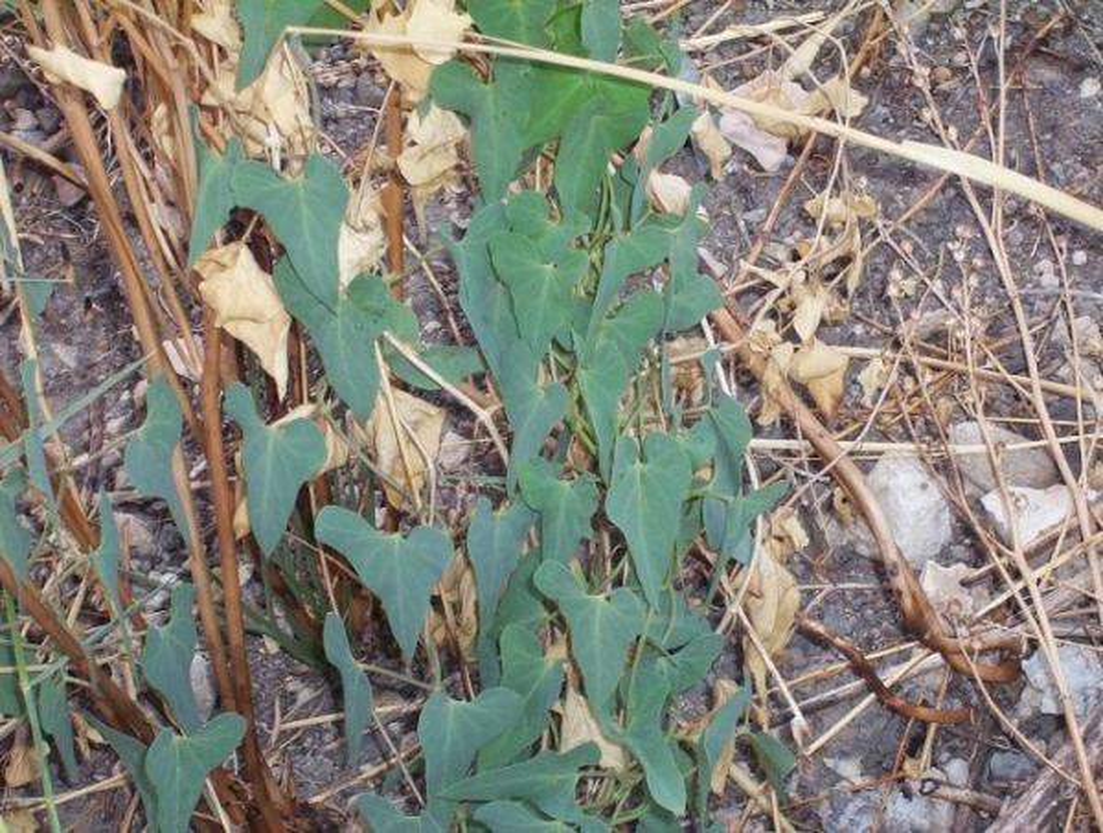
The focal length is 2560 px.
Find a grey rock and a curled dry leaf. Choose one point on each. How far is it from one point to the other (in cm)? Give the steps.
Grey rock: at (1010, 460), depth ≈ 117.4 cm
Curled dry leaf: at (773, 593), depth ≈ 106.7 cm
Gap across the image ≈ 12.9 cm
Depth gap = 117.4 - 106.7 = 10.7 cm
Total distance = sqrt(gap across the image^2 + depth gap^2) = sqrt(12.9^2 + 10.7^2) = 16.8 cm
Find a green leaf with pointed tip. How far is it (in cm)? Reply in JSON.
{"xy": [616, 366], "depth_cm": 98.1}
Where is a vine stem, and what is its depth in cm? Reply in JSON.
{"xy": [230, 583], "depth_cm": 101.7}
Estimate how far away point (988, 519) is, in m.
1.161
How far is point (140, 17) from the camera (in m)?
0.960
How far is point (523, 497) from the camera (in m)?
0.991
